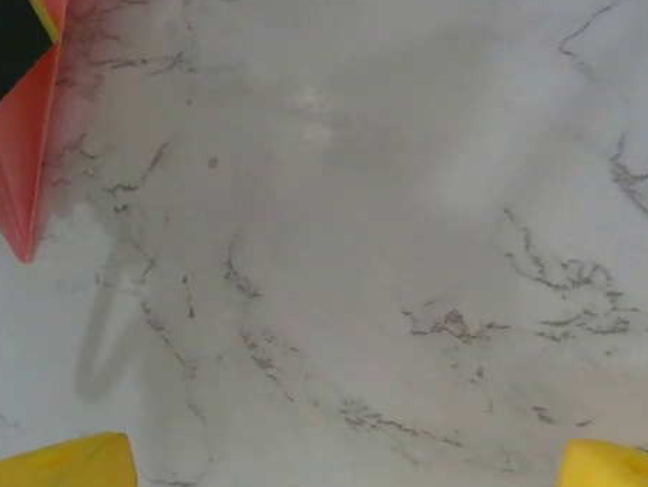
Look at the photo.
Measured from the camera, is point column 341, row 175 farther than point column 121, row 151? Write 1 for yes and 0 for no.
0
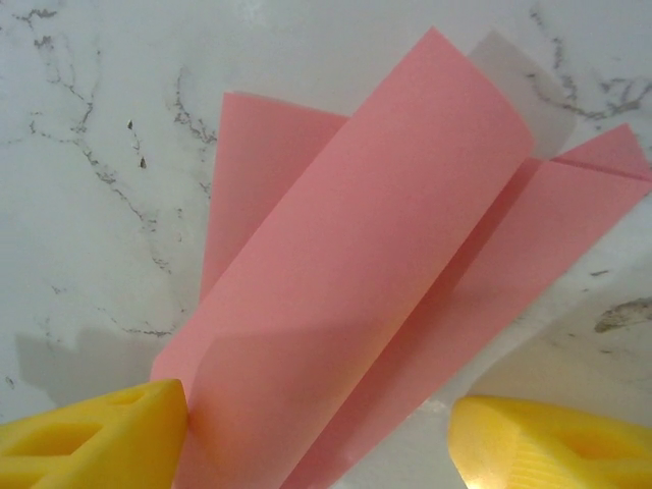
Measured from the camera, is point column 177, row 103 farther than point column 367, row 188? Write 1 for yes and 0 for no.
1
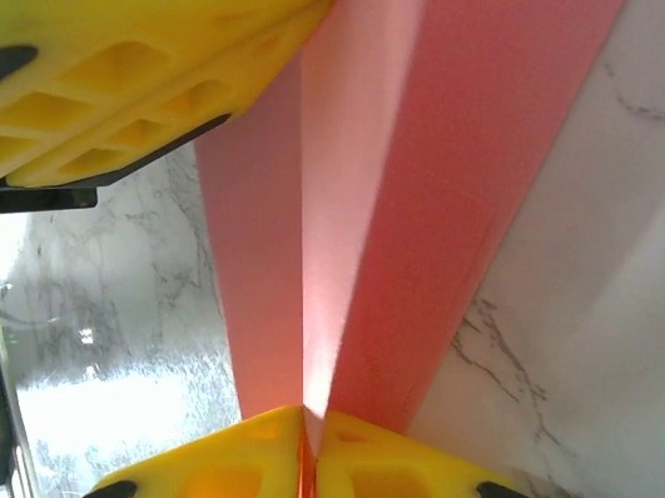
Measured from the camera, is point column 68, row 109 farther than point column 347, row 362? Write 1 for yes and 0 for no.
0
